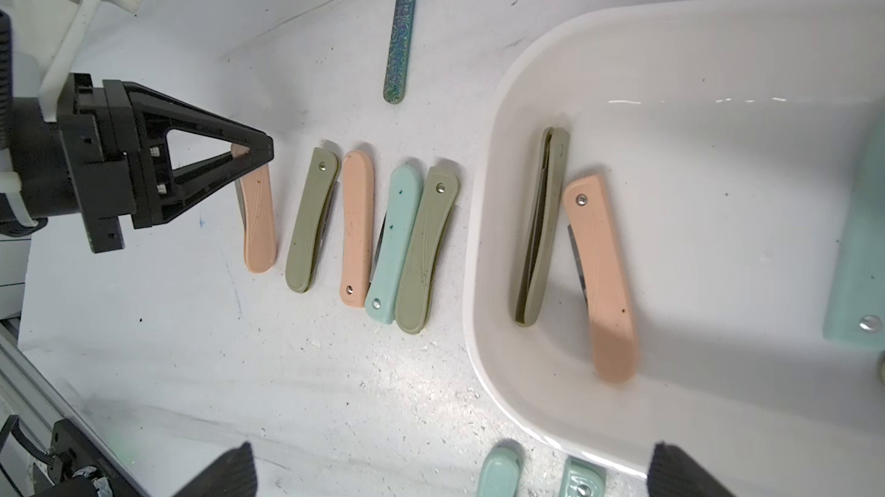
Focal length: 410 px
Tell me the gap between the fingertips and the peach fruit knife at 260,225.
Roughly 273 mm
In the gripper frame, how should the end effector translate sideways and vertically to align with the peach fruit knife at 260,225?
Left 150 mm, down 43 mm
